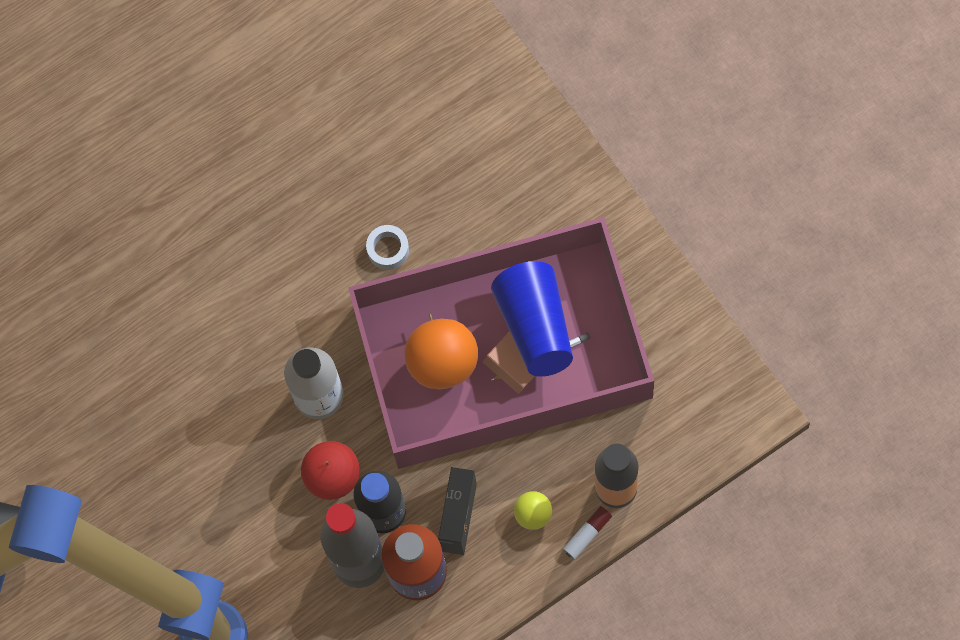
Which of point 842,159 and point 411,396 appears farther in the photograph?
point 842,159

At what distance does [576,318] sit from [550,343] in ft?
0.365

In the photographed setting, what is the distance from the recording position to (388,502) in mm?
3015

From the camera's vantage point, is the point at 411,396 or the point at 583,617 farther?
the point at 583,617

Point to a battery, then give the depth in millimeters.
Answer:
(587, 532), 3078 millimeters

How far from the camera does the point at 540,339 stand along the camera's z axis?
306.5 centimetres

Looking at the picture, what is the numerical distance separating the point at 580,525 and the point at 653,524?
8.2cm

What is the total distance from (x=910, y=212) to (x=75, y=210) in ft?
4.815

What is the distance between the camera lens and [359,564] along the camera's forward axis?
2974 millimetres

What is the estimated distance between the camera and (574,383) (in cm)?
314.3

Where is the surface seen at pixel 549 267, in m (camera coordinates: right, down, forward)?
(0.078, -0.059, 3.120)

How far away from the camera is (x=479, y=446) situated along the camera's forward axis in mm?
3129

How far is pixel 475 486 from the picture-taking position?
3.103 meters

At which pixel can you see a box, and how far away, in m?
(457, 510), 3.040 m

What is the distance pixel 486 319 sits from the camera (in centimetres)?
316.9

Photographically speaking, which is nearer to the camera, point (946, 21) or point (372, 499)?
point (372, 499)

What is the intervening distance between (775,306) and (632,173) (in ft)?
0.986

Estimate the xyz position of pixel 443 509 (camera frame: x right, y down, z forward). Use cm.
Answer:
(-4.0, 20.9, 304.2)

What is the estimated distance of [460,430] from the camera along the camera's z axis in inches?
120.42
